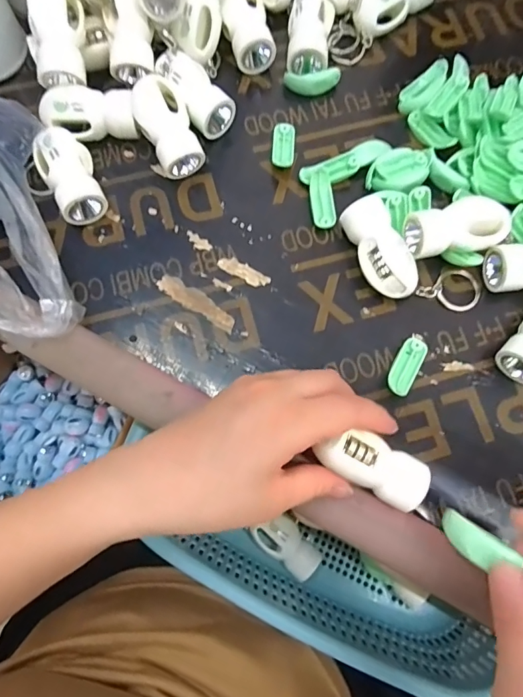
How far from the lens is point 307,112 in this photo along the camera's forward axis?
0.336 m

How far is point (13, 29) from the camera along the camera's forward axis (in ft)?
1.045

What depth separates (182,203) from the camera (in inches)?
12.37

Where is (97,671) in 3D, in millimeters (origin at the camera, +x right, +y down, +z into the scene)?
(-106, 208, 285)

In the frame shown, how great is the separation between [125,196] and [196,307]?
0.321ft

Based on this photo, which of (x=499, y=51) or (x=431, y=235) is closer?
(x=431, y=235)

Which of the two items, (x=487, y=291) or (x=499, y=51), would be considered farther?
(x=499, y=51)

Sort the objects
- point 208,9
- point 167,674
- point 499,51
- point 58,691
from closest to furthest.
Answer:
point 58,691 < point 167,674 < point 208,9 < point 499,51

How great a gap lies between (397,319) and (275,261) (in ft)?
0.300

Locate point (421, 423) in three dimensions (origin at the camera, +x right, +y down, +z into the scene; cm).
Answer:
(10.1, 4.8, 28.0)

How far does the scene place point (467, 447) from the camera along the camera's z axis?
277 mm

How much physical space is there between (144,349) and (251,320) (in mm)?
73

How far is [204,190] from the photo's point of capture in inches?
12.53

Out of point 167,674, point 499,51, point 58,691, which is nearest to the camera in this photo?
point 58,691

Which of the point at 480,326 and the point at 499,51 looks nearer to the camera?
the point at 480,326

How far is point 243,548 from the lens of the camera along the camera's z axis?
0.380 m

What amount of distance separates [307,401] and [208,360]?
93mm

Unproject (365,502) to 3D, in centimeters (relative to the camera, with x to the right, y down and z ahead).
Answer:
(6.0, 8.9, 25.7)

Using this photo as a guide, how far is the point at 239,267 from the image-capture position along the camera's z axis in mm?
305

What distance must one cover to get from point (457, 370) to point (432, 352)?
0.019 metres

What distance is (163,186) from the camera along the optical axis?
1.048 ft

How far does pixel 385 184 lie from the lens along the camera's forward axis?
308 mm

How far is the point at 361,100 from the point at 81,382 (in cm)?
29.2
